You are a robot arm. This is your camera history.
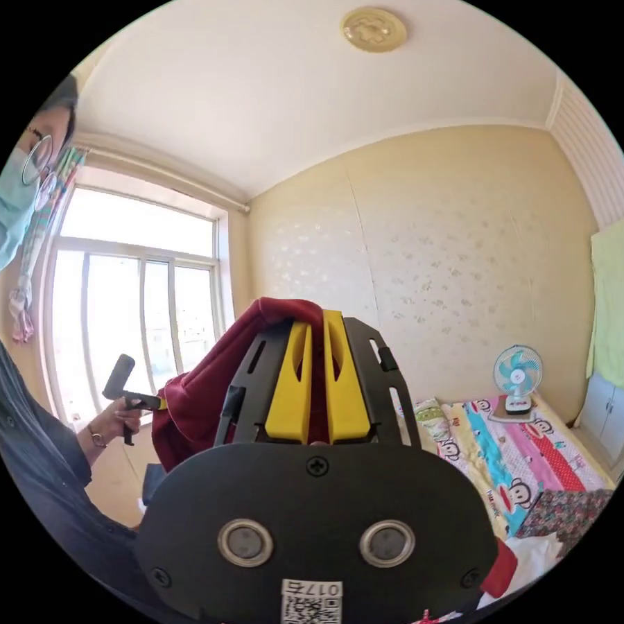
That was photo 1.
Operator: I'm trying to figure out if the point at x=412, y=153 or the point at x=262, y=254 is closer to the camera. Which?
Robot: The point at x=412, y=153
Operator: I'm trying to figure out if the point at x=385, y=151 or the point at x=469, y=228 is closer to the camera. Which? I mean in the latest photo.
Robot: The point at x=469, y=228
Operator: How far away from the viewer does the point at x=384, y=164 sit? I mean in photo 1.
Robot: 156 centimetres
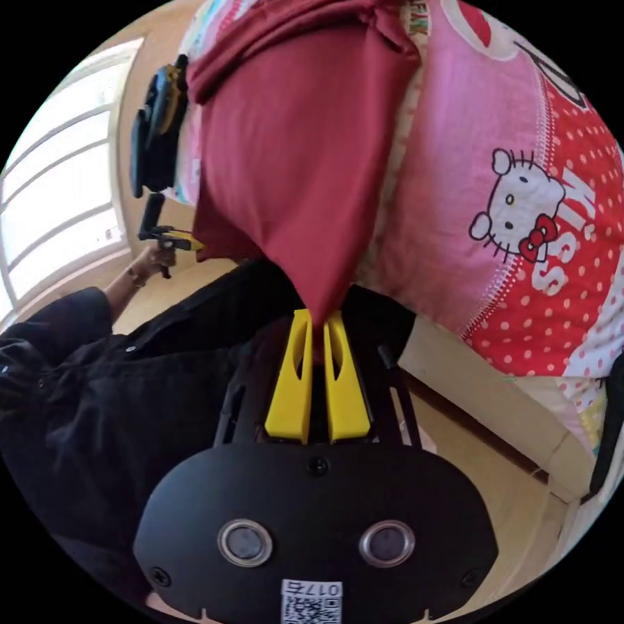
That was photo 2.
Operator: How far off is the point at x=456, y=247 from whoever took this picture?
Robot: 13 centimetres
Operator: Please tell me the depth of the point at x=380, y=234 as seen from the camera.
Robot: 18 centimetres
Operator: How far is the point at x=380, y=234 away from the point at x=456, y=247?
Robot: 8 centimetres
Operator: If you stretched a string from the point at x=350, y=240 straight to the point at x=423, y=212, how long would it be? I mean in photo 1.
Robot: 74 centimetres
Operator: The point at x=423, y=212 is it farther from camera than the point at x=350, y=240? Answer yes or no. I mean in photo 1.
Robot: No
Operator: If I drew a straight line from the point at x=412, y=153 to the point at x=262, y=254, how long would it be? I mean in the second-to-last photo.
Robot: 207 centimetres
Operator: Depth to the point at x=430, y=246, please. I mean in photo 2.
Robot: 15 centimetres
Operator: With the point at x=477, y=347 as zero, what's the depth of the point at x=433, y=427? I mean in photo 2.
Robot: 64 centimetres
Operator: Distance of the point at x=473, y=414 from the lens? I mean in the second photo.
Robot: 80 centimetres
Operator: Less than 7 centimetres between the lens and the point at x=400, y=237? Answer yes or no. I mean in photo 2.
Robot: No
